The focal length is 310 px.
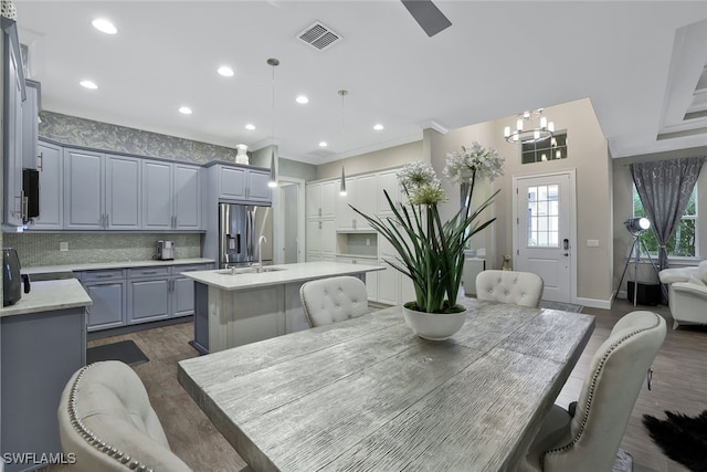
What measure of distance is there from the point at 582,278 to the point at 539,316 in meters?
4.49

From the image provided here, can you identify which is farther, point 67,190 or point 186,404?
point 67,190

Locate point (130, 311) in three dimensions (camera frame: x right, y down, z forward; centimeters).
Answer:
(-278, 94, 390)

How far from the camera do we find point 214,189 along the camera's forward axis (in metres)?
4.69

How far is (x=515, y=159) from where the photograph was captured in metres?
6.10

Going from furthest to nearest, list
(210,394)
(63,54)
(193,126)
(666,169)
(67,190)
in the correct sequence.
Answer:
(666,169) → (193,126) → (67,190) → (63,54) → (210,394)

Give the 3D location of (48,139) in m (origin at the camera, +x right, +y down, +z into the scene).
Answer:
(-3.45, -1.09, 3.53)

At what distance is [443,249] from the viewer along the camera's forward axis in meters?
1.30

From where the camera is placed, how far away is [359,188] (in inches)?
210

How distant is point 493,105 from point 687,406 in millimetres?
3228

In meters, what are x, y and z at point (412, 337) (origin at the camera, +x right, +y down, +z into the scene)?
(0.27, 0.47, 1.43)

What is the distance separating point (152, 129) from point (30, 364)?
12.8 feet

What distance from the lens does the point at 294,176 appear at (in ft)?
20.6

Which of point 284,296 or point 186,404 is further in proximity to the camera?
point 284,296

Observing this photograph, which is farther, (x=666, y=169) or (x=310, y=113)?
(x=666, y=169)

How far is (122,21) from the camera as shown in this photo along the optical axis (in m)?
2.34

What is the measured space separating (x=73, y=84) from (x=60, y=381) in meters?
3.17

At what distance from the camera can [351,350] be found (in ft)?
4.18

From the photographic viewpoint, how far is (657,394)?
2.43m

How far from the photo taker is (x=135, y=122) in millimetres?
4328

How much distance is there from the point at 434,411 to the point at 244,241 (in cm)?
449

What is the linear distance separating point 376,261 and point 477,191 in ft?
9.50

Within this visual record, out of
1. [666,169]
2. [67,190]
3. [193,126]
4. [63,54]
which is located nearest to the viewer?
[63,54]
